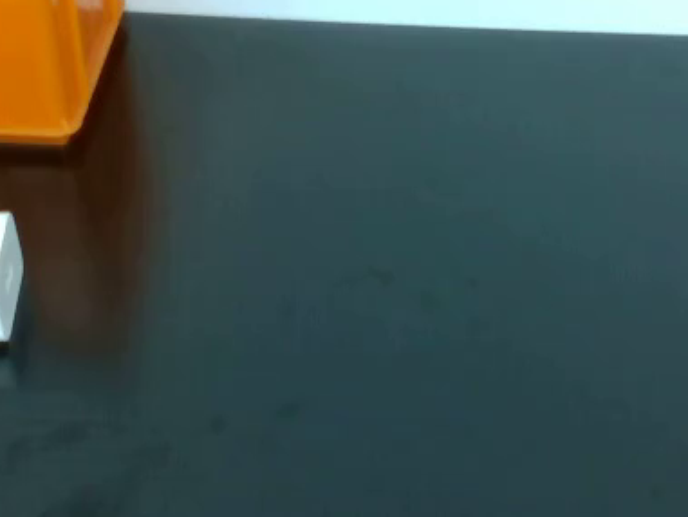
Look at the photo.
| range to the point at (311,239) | 47.0 centimeters |
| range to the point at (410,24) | 62.7 centimeters |
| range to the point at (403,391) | 40.2 centimeters |
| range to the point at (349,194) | 49.7 centimeters |
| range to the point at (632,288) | 45.5 centimeters |
